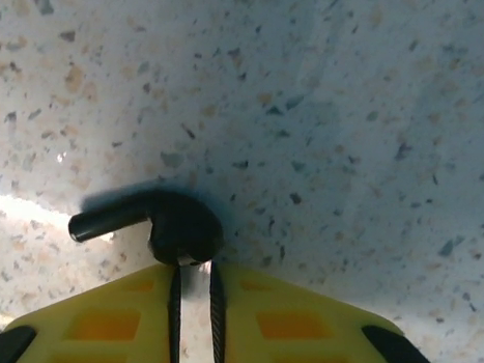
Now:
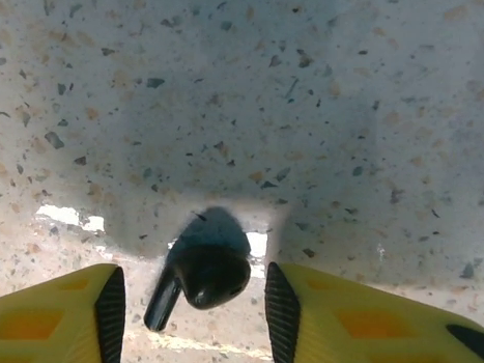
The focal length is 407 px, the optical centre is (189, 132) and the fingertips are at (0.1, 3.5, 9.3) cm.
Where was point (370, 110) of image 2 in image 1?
[405, 50]
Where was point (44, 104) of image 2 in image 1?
out of view
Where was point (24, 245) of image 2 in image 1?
out of view
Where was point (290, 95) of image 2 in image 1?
[328, 13]
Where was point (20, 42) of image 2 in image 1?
out of view
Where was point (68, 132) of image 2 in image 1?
out of view
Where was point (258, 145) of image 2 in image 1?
[277, 62]
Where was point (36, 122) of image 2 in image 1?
out of view
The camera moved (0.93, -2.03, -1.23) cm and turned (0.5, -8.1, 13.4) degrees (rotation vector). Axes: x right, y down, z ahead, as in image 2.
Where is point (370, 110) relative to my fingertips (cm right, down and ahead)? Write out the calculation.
Same point in image 1: (405, 50)
Lens distortion: small
With the camera's turn undone = (405, 50) rotated by (-0.5, 8.1, -13.4) degrees = (456, -12)
Parallax in y = -12 − 110 = -122 px
Pixels from centre = -12 − 132 = -144 px
Depth = (focal length × move down − pixels from centre × move ahead) ÷ parallax = (407 × (-2.03) − (-144) × (-1.23)) ÷ (-122) = (-826.21 − 177.12) ÷ (-122) = -1003.33 ÷ (-122) = 8.2 cm
Right of the camera = (x − centre x) × depth ÷ focal length = (370 − 189) × 8.2 ÷ 407 = 3.6 cm
Down from the camera = (y − centre y) × depth ÷ focal length = (110 − 132) × 8.2 ÷ 407 = -0.4 cm
Offset = (right, down, depth) − fingertips = (3.6, -0.4, 8.2) − (0.1, 3.5, 9.3) = (3.5, -3.9, -1.1) cm
Is that point where the fingertips would close? no
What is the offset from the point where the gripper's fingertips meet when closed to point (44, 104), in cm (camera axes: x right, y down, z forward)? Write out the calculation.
Same point in image 1: out of view, so can't triangulate
Estimated depth ≈ 9.2 cm
Right of the camera = (x − centre x) × depth ÷ focal length = (44 − 189) × 9.2 ÷ 407 = -3.3 cm
Down from the camera = (y − centre y) × depth ÷ focal length = (104 − 132) × 9.2 ÷ 407 = -0.6 cm
Offset = (right, down, depth) − fingertips = (-3.3, -0.6, 9.2) − (0.1, 3.5, 9.3) = (-3.4, -4.1, -0.1) cm
Is that point where the fingertips would close? no
